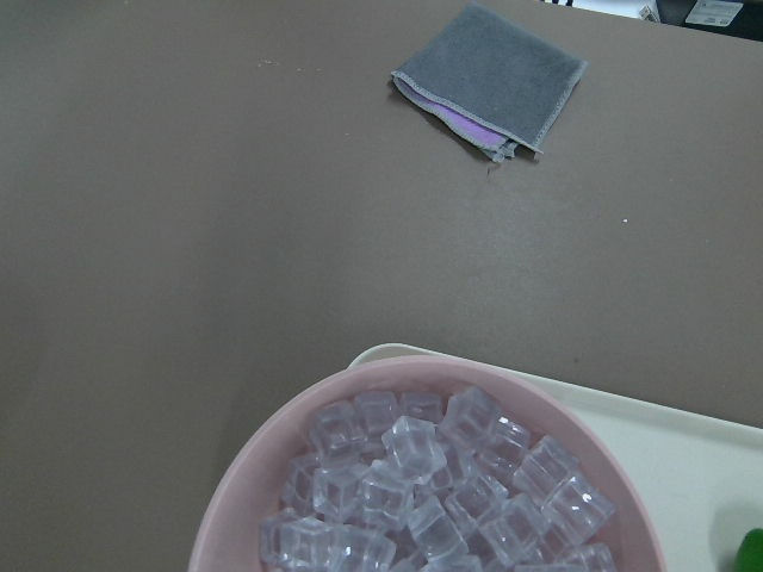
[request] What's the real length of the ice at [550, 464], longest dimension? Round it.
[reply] 3 cm
